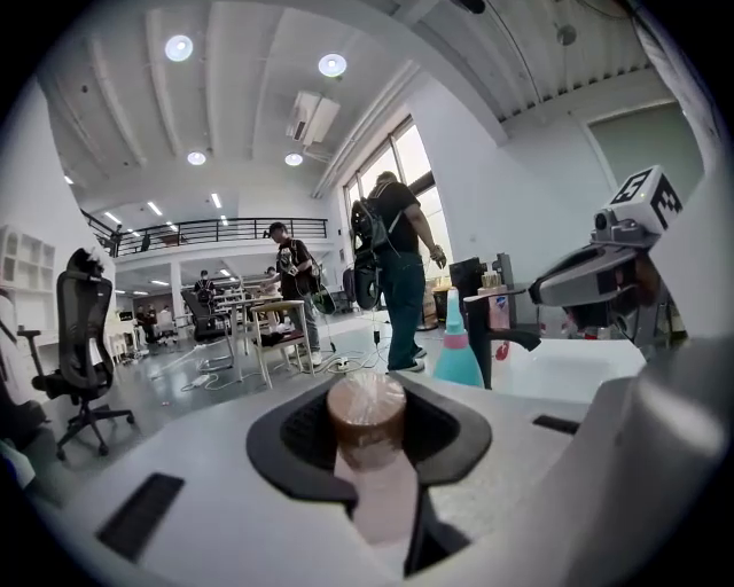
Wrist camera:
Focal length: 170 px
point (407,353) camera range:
4.2 feet
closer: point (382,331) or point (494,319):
point (494,319)
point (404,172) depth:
11.7 feet
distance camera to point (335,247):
20.6 feet
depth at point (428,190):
10.5 feet
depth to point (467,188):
7.2 feet
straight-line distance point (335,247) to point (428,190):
13.0 feet
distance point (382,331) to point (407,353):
4.6 feet
